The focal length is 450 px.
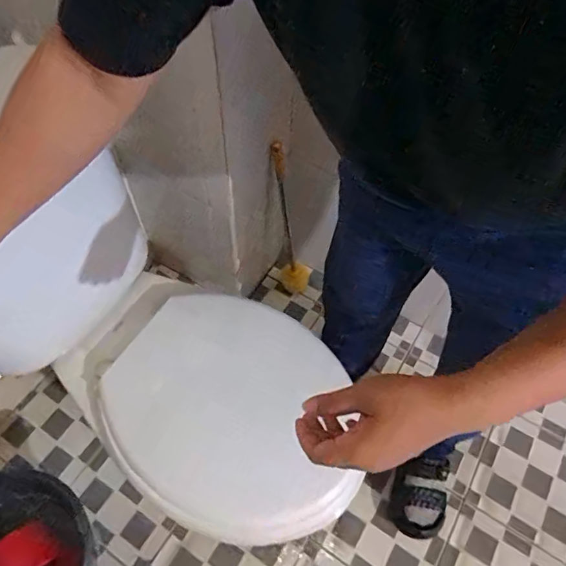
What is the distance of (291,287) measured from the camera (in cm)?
125.5

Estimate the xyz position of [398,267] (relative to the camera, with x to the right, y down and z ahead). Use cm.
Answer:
(15.8, -2.2, 61.9)

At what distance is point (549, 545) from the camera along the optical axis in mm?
929

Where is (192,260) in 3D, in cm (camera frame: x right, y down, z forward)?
(-25.3, -6.4, 126.0)

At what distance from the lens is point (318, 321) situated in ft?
3.902

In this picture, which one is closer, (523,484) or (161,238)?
(523,484)

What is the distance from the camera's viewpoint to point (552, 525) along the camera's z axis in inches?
37.25

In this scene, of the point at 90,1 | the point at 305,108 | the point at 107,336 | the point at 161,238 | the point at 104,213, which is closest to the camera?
the point at 90,1

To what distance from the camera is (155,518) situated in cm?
95.7

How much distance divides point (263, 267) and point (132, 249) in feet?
1.752

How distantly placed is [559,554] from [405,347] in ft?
1.718

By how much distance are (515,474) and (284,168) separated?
841 millimetres

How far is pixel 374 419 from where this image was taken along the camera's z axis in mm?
321

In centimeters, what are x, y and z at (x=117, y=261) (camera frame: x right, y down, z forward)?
(-27.5, -3.6, 75.3)

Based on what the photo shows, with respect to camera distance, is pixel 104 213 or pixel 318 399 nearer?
pixel 318 399

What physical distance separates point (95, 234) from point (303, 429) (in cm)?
49.0

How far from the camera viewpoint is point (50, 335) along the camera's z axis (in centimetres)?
70.0

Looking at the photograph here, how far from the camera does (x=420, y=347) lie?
115.7 centimetres

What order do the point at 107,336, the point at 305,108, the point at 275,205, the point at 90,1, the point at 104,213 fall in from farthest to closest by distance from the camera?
1. the point at 275,205
2. the point at 305,108
3. the point at 107,336
4. the point at 104,213
5. the point at 90,1

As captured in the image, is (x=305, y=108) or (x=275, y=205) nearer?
(x=305, y=108)

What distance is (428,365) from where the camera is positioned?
112.6cm

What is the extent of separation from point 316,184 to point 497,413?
78.7 centimetres

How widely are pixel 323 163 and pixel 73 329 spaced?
0.612 meters
